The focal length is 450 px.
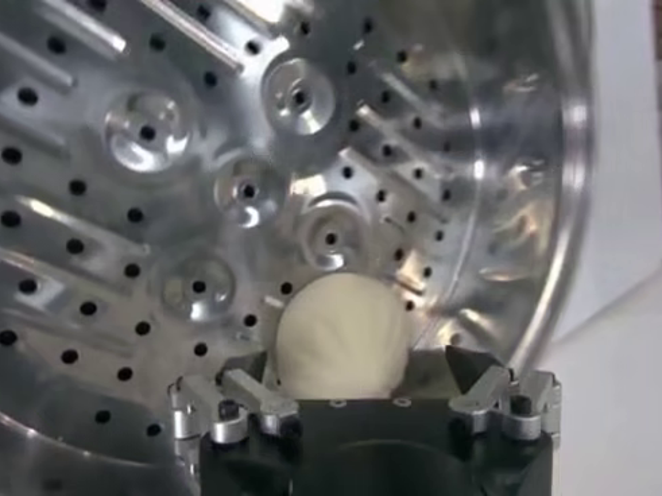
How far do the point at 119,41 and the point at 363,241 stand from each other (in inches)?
5.69

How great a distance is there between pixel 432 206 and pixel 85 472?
217 mm

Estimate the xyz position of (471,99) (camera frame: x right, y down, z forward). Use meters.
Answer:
(0.080, -0.085, 0.254)

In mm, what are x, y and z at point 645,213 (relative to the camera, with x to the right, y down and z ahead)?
(427, -47, 593)

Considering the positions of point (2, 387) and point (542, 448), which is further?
point (2, 387)

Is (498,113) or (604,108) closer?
(498,113)

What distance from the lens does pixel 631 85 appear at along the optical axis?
546 mm

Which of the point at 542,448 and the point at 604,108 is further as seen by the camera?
the point at 604,108

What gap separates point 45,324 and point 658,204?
2.346ft

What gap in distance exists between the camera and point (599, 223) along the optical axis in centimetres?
55.5

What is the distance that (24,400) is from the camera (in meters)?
0.19

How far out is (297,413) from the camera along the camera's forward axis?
0.15 meters

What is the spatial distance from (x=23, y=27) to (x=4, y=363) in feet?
0.43

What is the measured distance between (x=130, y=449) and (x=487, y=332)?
7.49 inches

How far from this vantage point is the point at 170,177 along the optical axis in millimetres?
199

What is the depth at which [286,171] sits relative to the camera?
220 mm

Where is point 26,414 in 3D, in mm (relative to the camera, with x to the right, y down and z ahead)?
(-128, 70, 189)

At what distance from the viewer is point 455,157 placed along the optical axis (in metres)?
0.26

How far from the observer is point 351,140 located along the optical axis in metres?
0.23

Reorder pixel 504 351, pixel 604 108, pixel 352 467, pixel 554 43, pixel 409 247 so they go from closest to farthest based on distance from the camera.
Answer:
pixel 352 467, pixel 554 43, pixel 504 351, pixel 409 247, pixel 604 108

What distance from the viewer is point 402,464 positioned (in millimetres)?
129

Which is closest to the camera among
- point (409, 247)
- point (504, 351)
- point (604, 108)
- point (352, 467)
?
point (352, 467)

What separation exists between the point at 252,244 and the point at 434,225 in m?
0.11
